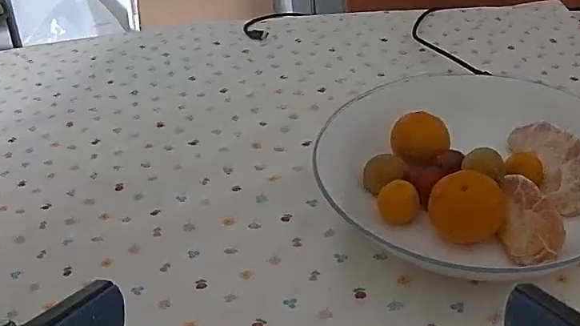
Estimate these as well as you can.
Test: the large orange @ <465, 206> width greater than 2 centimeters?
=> yes
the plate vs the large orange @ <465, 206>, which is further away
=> I think the plate.
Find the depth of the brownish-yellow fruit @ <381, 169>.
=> Approximately 36.4 centimeters.
